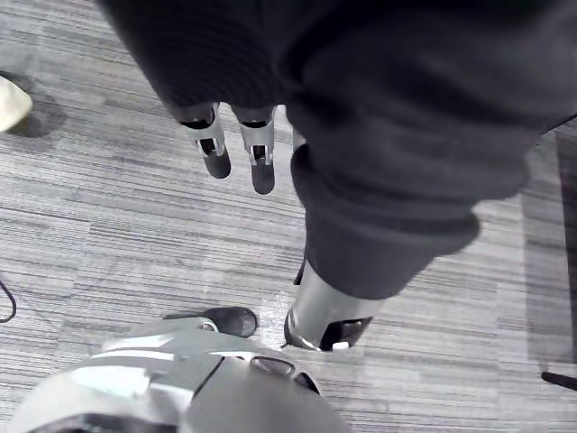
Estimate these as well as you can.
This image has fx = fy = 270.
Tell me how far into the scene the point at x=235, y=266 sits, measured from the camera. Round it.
I'd estimate 24 inches.
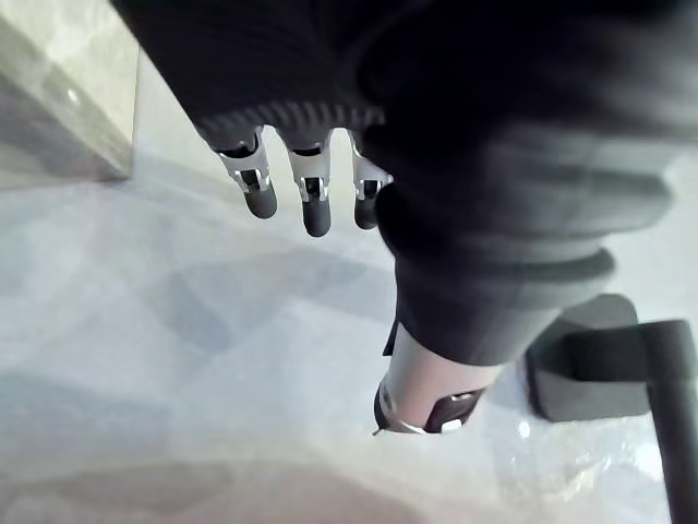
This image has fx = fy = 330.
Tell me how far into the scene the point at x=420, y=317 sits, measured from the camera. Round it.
I'd estimate 3 inches.
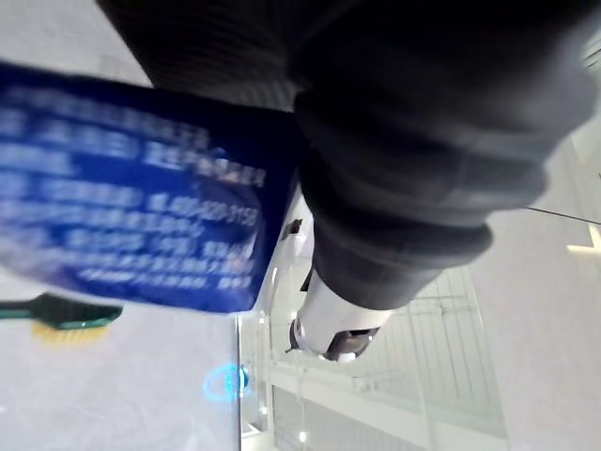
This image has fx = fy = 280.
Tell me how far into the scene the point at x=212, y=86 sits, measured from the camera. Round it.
I'd estimate 4 inches.
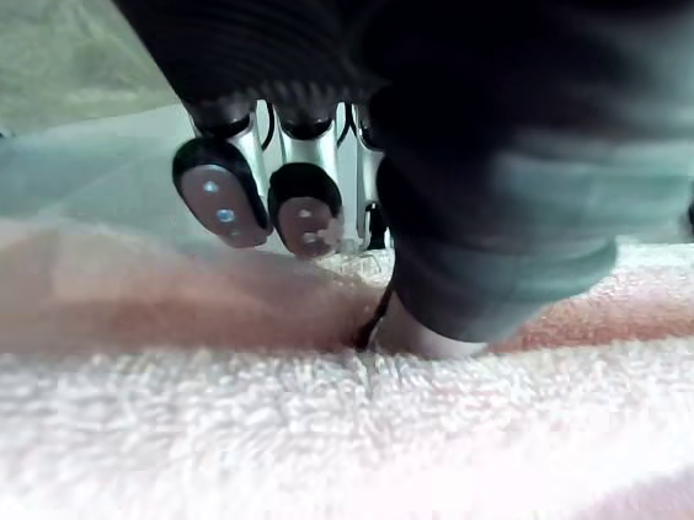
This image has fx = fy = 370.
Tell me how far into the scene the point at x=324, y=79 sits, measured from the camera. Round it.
I'd estimate 3 inches.
